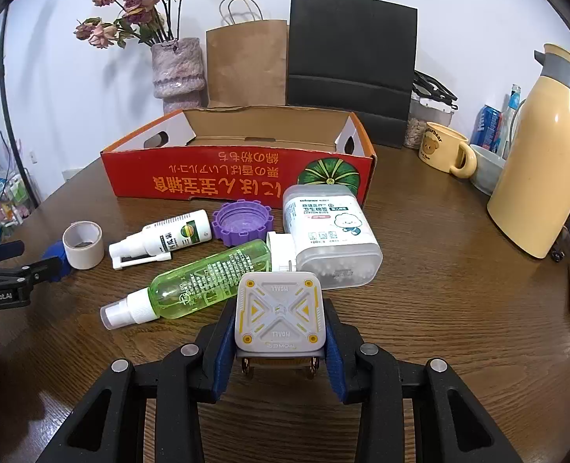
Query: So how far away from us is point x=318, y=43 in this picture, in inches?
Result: 14.1
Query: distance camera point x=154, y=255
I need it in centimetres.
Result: 18.5
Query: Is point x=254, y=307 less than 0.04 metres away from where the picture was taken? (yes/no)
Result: no
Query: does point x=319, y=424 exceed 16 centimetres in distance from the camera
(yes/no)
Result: no
